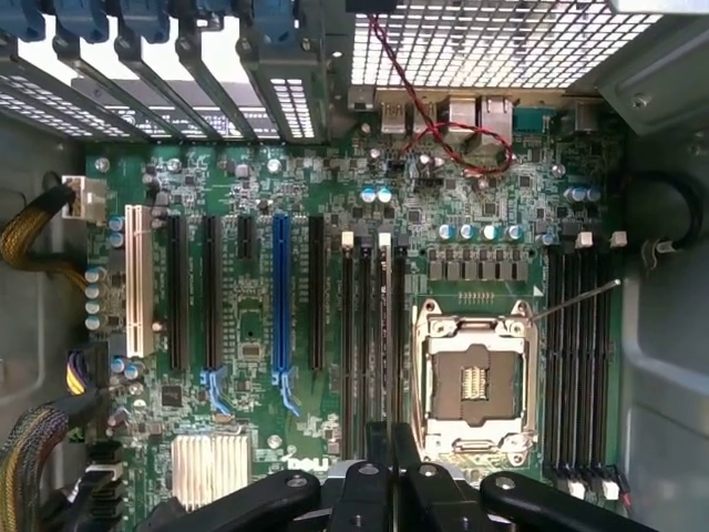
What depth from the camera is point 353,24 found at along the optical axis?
0.531ft

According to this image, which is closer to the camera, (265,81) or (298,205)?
(265,81)

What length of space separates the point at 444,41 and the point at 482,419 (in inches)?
8.16

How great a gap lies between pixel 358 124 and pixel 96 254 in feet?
0.566

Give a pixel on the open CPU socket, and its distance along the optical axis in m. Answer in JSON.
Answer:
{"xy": [474, 378], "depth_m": 0.263}

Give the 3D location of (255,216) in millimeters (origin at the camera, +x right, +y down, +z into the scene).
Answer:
(-58, -32, 259)

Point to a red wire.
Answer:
[434, 129]

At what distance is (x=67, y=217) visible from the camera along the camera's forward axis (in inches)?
9.09

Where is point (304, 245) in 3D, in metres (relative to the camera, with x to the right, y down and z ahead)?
(-0.029, -0.015, 0.260)

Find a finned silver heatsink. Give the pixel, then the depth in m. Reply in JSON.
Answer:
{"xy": [209, 466], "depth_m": 0.255}

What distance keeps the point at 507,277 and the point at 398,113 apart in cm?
11.4

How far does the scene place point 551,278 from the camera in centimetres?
26.2

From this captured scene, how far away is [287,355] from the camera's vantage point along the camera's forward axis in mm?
254

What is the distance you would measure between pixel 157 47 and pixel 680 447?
0.298m

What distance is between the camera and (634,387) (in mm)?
256

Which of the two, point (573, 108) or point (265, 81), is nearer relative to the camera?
point (265, 81)

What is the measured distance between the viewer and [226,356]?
0.261 meters

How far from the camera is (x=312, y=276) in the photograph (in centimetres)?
25.3

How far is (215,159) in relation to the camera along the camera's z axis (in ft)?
0.842

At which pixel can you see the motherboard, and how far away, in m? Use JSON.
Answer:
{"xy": [254, 212], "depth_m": 0.259}

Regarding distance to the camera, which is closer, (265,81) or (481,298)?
(265,81)
